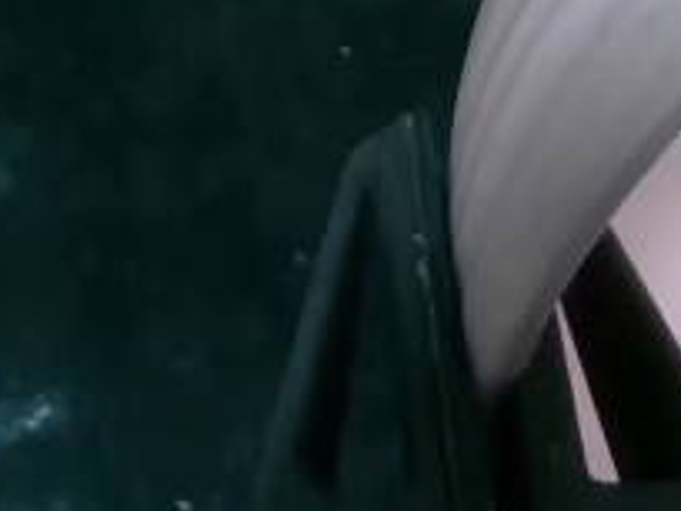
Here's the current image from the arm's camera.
1. How far apart, point to point, are the point at x=505, y=101 and the point at x=445, y=332? [cm] Leave out the unit.
2
2. Could you work out the distance between the point at x=298, y=485 and the point at x=642, y=362? [cm] Leave out the unit.
3
3. If I'm looking through this camera, how far away is the point at x=602, y=75? [cm] Leave out the unit.
7
4. what is distance of the point at x=445, y=332 to the camera
[cm] Leave out the unit.
9
5. What is the true 3D distance from the point at x=292, y=288 to the point at x=645, y=71? [cm] Leave out the unit.
10
6. Has the point at x=642, y=362 got more than 4.4cm of space between it and the camera?
Yes.
7. Is the point at x=292, y=288 more remote from the camera than the point at x=505, y=101?
Yes.
